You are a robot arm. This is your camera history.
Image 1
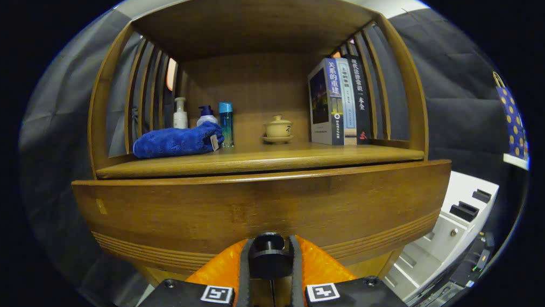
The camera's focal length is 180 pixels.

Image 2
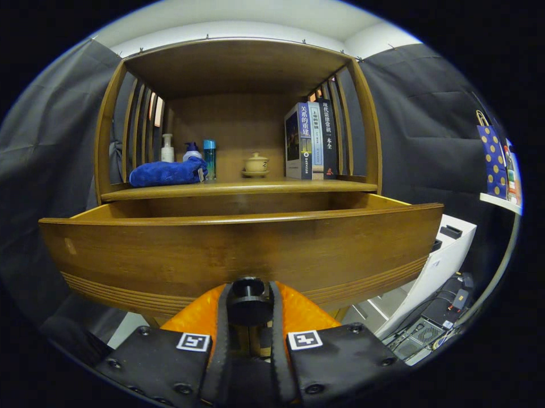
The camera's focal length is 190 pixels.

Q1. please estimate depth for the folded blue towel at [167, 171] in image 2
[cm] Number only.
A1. 37.8

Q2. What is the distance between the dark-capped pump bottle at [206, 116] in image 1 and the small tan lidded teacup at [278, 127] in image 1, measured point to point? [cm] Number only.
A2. 22.9

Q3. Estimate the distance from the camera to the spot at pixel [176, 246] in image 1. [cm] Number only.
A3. 14.4

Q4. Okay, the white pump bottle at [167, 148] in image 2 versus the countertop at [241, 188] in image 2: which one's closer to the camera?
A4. countertop

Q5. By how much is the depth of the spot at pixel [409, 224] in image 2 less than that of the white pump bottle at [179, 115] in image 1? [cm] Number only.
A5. 31.9

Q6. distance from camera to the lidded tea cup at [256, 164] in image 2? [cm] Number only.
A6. 58.0

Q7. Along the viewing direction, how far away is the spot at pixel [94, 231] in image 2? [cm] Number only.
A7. 11.8

